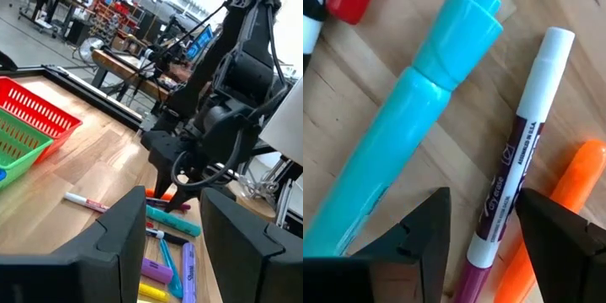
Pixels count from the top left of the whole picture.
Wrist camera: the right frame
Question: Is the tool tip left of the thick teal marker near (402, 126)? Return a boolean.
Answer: false

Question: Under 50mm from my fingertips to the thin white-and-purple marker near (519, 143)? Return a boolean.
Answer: true

